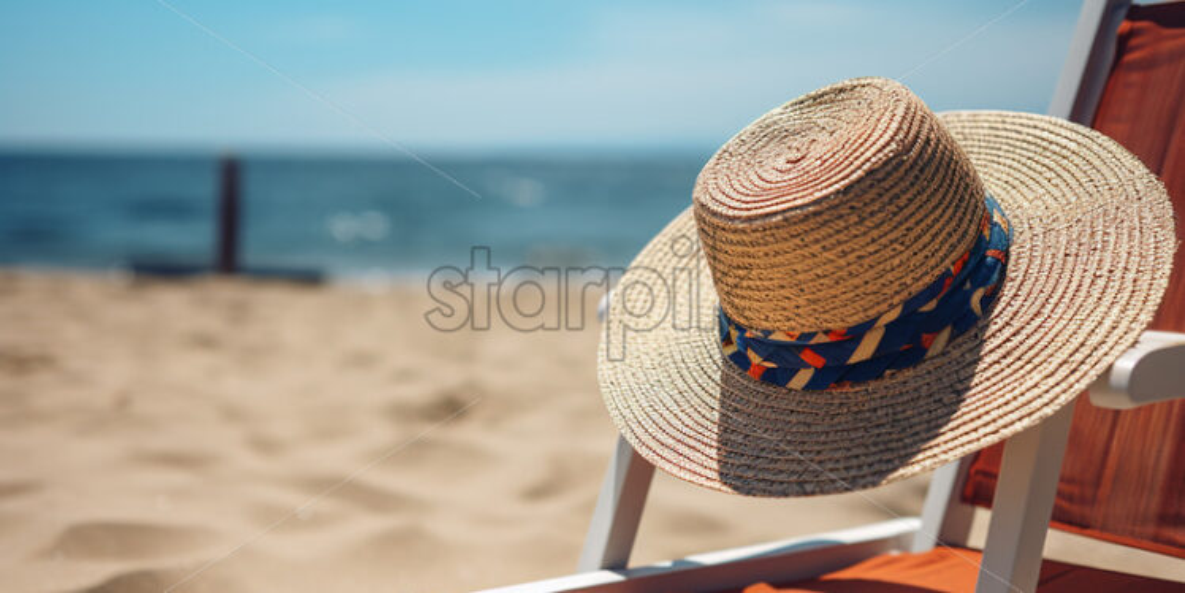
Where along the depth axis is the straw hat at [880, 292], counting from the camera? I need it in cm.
65.2 centimetres
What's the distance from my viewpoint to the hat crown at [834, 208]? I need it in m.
0.644 metres
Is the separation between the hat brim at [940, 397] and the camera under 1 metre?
yes
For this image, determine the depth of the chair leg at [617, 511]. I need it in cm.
83.0 centimetres
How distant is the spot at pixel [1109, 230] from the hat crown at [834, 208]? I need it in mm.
182 millimetres
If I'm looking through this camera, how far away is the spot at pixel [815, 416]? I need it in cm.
68.4 centimetres
